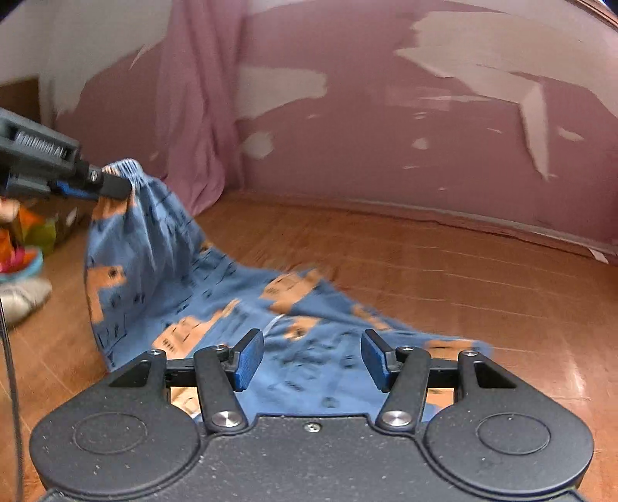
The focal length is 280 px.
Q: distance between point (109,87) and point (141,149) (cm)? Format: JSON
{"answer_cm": 30.1}
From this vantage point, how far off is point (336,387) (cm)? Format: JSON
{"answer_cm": 19.6}
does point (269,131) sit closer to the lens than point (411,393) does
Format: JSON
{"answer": false}
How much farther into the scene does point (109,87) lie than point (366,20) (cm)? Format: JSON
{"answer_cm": 23.1}
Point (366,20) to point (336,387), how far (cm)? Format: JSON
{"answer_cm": 61.3}
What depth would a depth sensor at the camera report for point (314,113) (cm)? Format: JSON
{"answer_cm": 53.8}
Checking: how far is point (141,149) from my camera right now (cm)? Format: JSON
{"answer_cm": 70.3}
